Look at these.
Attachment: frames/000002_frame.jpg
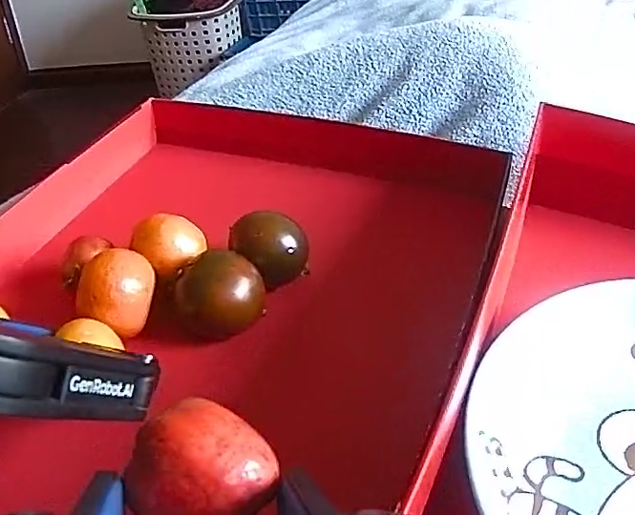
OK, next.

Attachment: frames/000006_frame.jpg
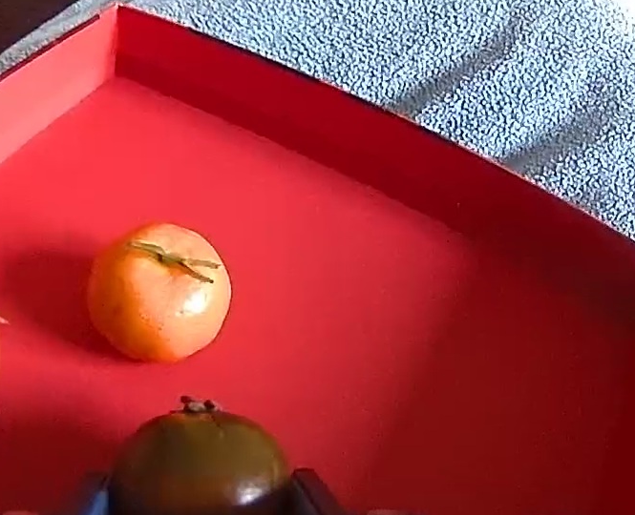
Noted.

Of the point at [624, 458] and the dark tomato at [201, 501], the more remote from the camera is the point at [624, 458].
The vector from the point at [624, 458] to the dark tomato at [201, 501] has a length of 138 mm.
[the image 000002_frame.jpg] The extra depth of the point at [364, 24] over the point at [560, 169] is 551 mm.
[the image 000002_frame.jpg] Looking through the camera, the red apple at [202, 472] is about 128 mm away.
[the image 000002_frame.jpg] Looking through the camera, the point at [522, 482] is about 236 mm away.
